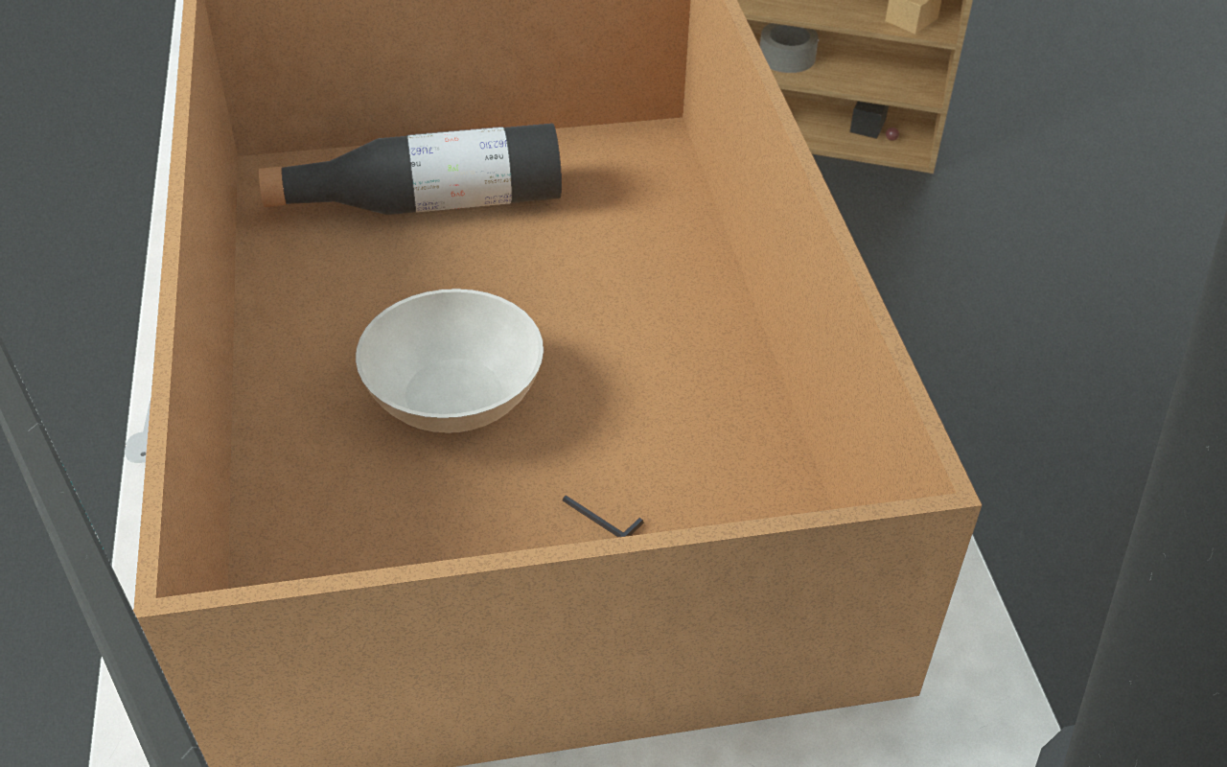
Distance, the point at (494,548) to the bottle located at (428,172)? Use metres. Number only. Answer: 0.337
Looking at this photo, what's the depth of the bowl located at (450,359)? Use metres. Number only. Answer: 0.959
How far into the scene is the hex key located at (601,521), counting from the camera? Use metres. Number only. Answer: 0.858
